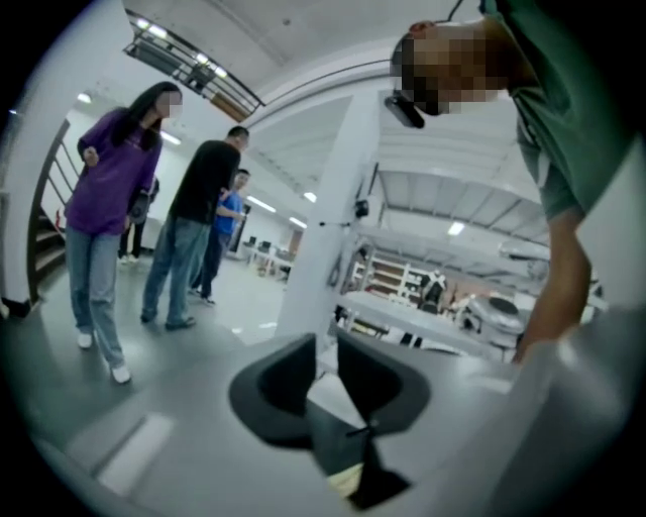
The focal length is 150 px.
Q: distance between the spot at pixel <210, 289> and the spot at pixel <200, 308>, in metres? About 0.276 m
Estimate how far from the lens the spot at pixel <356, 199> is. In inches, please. About 34.1 in
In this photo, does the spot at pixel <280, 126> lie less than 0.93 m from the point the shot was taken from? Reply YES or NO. NO
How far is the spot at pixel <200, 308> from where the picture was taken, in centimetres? About 137.5 cm
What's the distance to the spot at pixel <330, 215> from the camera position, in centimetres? About 81.2 cm
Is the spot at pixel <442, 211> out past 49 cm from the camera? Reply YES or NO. YES
